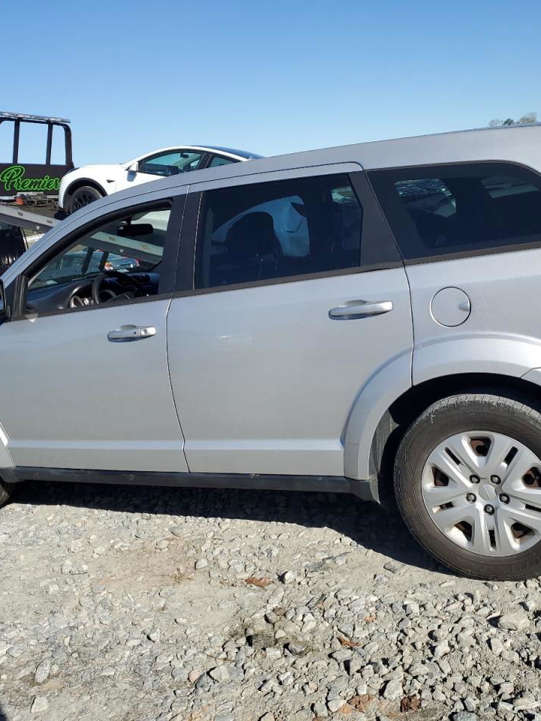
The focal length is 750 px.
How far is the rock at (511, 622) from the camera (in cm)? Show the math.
Edge pixels: (497, 621), (529, 621)
Physical span ≈ 12.9 cm
Apparent span = 529 − 497 = 32 px
Distance = focal length × physical span ÷ apparent span = 750 × 12.9 ÷ 32 = 302.3 cm
